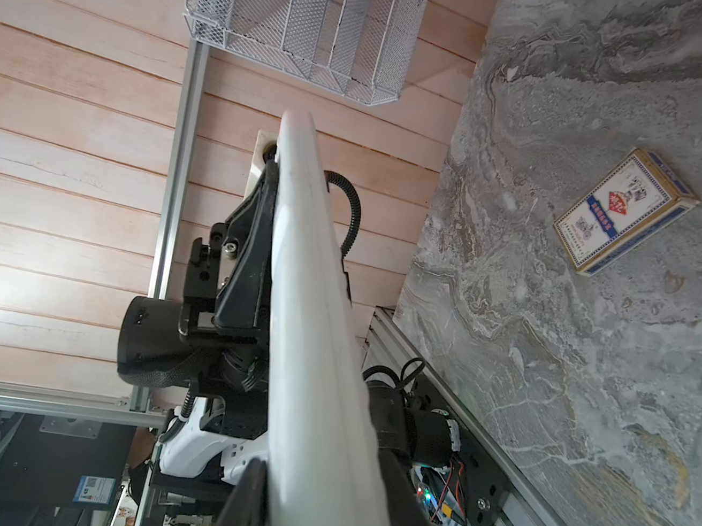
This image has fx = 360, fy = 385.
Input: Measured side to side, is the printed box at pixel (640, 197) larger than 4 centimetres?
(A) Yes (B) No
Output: (A)
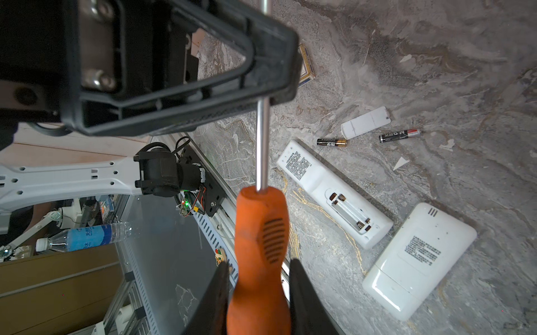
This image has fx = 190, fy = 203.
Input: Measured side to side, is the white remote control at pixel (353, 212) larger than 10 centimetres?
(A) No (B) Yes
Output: (A)
